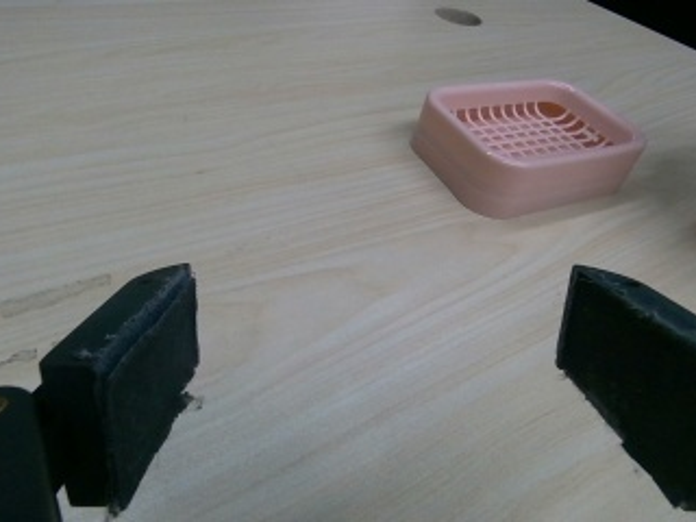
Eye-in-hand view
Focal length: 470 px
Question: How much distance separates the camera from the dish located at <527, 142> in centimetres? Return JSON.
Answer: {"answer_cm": 29.3}

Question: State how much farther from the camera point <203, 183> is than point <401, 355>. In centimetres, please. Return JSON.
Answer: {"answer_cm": 5.1}

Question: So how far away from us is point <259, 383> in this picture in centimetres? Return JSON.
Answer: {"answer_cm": 17.0}

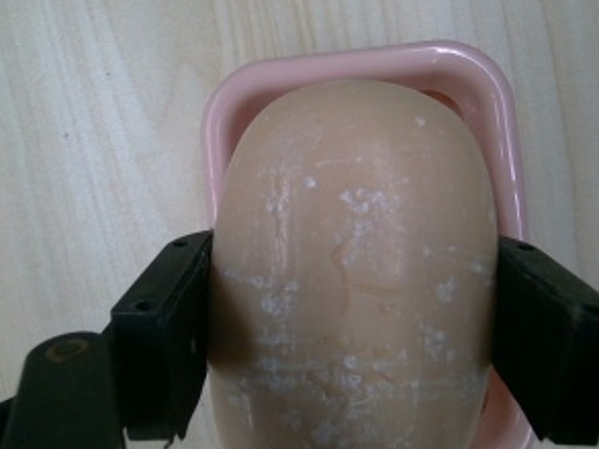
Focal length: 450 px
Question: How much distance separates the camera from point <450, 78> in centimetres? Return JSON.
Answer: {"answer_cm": 12.0}

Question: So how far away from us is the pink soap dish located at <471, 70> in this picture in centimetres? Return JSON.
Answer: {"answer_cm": 11.8}

